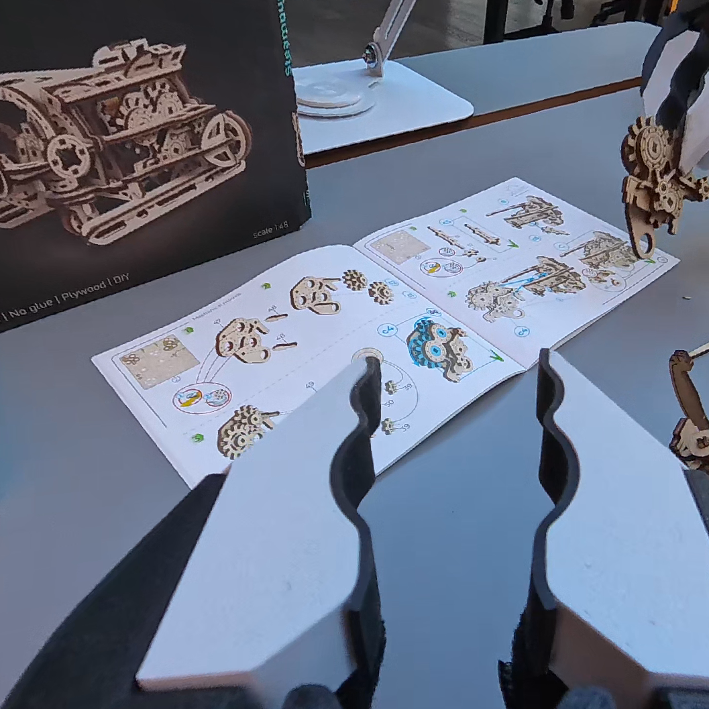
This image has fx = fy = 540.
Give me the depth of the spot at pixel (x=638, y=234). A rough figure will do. Looks like 10 inches.
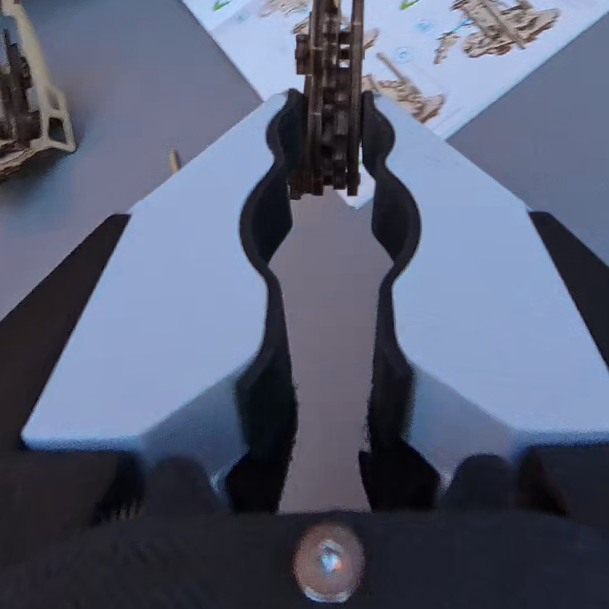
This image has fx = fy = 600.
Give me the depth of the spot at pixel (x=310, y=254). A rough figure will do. Looks like 9 inches.
